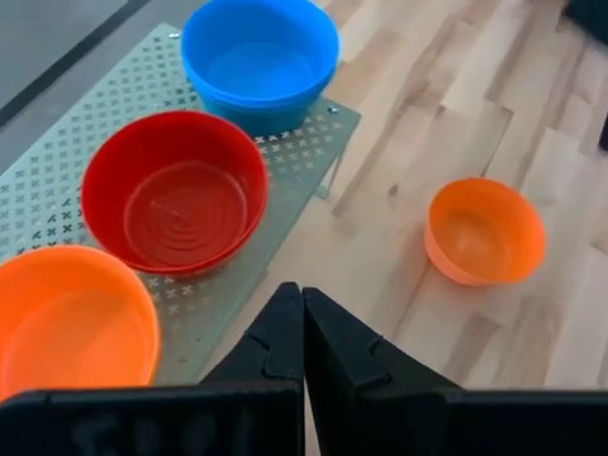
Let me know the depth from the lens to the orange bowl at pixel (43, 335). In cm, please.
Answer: 22.7
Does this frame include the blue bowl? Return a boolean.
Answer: True
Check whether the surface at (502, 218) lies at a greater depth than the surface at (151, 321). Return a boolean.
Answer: True
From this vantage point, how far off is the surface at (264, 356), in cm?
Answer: 6.7
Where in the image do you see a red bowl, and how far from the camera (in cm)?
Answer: (177, 190), 28.5 cm
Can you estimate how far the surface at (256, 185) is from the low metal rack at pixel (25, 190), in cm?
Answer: 17.6
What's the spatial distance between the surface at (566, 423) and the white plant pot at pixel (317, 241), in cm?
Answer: Not in the image.
